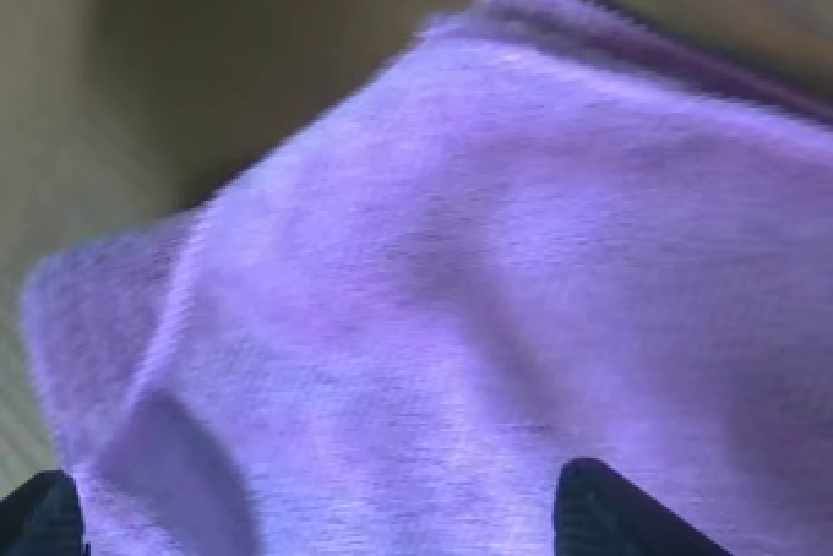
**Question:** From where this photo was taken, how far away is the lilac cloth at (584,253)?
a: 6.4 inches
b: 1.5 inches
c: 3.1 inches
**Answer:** a

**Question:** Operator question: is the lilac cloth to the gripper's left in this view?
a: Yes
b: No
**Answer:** b

